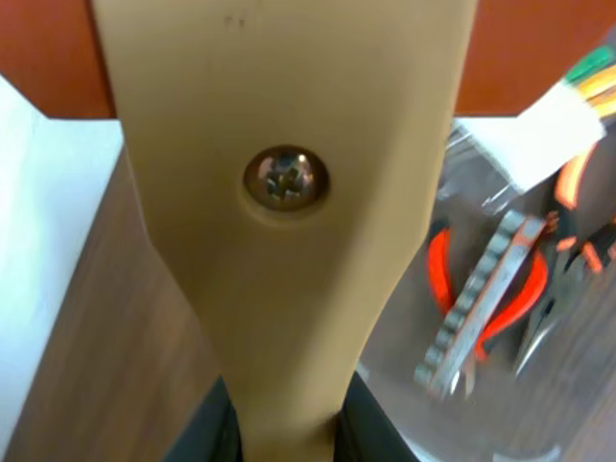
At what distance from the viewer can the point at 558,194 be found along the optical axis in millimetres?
268

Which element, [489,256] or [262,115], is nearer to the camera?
[262,115]

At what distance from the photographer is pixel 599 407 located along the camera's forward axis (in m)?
0.270

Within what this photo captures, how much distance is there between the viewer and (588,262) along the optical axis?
0.265 m

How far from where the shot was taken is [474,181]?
0.901 ft

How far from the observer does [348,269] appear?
6.2cm

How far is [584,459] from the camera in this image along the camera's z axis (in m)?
0.273

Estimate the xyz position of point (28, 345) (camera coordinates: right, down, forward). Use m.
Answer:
(-0.287, 0.118, 0.460)

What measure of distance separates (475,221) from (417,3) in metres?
0.274

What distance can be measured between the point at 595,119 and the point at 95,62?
260 millimetres

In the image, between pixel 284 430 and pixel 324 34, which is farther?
pixel 284 430

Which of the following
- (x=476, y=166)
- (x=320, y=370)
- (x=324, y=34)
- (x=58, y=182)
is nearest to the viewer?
(x=324, y=34)

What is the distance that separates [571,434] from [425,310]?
10.9cm

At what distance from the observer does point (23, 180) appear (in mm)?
378

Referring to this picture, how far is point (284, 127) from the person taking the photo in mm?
52

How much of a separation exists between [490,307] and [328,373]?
0.225 meters

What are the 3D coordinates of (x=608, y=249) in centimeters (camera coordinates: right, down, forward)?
(16.6, 1.0, 25.8)

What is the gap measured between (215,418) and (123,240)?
15.90 inches

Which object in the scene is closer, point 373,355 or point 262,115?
point 262,115

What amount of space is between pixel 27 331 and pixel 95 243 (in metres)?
0.112

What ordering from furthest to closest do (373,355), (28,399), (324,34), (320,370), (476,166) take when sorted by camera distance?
(28,399), (373,355), (476,166), (320,370), (324,34)

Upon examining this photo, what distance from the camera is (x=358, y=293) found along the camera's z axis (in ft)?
0.212

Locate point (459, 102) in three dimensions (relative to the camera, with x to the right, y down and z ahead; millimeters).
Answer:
(19, -16, 57)
